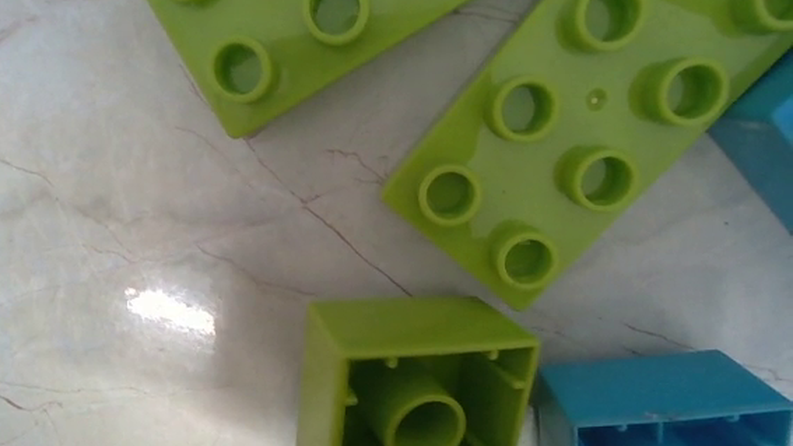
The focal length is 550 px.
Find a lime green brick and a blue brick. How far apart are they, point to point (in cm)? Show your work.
Lime green brick: pixel (658, 28), depth ≈ 7.7 cm
Blue brick: pixel (683, 434), depth ≈ 9.1 cm
Gap in the image plane ≈ 6.3 cm
Depth gap = 9.1 − 7.7 = 1.4 cm
Straight-line distance = √(gap in the image plane² + depth gap²) = √(6.3² + 1.4²) = 6.5 cm
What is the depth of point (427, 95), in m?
0.09
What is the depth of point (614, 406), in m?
0.09
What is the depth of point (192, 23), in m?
0.08
